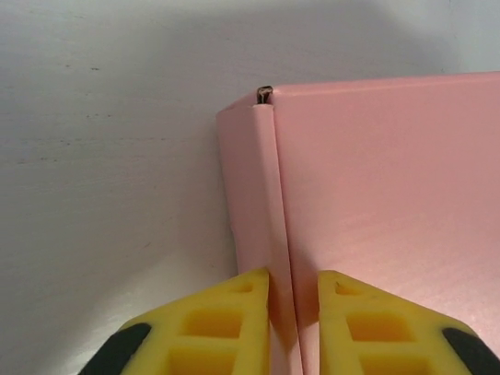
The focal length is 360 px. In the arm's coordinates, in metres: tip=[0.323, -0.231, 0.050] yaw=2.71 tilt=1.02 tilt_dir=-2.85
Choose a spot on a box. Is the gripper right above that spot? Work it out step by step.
Box: at (424, 192)
Spot straight below the gripper: (299, 288)
Error right in the image ~ 0.037 m
Error up in the image ~ 0.025 m
Image right, in the arm's axes = (cos(yaw), sin(yaw)) = (cos(2.71), sin(2.71)) = (-0.908, 0.418)
Image up, in the arm's axes = (-sin(yaw), cos(yaw)) = (-0.418, -0.908)
Move = error right * image right + error up * image up = 0.037 * (-0.908, 0.418) + 0.025 * (-0.418, -0.908) = (-0.044, -0.007) m
Goal = tip + move = (0.323, -0.231) + (-0.044, -0.007) = (0.279, -0.238) m
Distance to move = sqrt((-0.044)**2 + (-0.007)**2) = 0.045 m
Lined up (within 0.02 m)? 0.045 >= 0.02, so no
